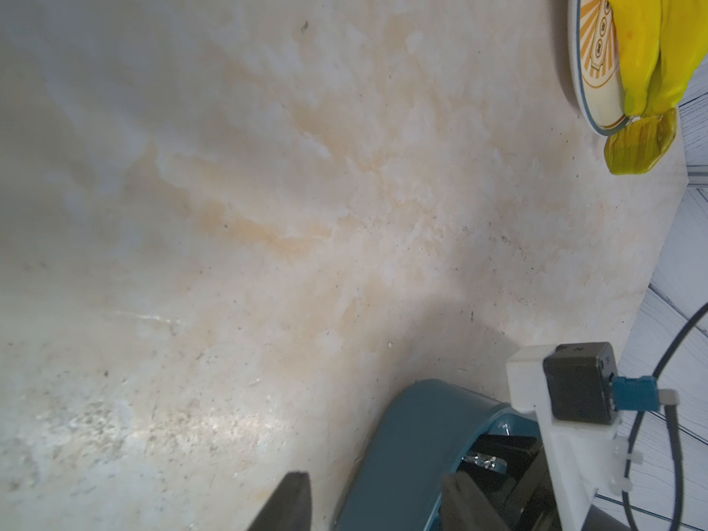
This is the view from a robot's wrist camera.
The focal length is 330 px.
**In end-effector terms, how much left/right and up/down until the tool tip points at the round plate @ [592, 36]?**
Right by 18.0 centimetres, then up by 13.5 centimetres

**Say the depth of the round plate @ [592, 36].**
26.2 centimetres

